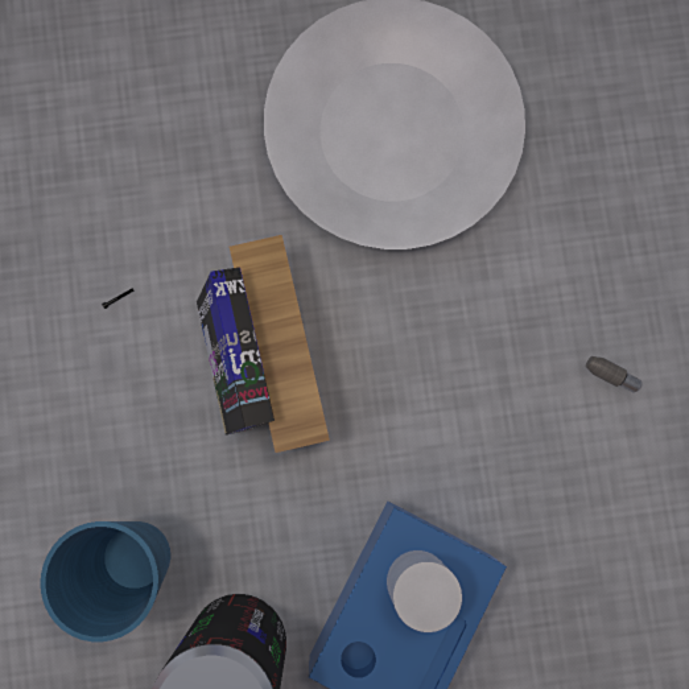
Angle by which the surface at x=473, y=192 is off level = 25°
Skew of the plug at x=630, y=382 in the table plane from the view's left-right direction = 28°
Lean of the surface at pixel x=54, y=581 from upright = 8°
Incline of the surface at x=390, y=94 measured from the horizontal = 0°
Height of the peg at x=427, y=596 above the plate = 0.039 meters
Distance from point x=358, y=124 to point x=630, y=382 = 0.266 meters
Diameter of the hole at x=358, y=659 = 0.022 meters
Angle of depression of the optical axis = 82°
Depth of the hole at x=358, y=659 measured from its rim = 0.016 meters
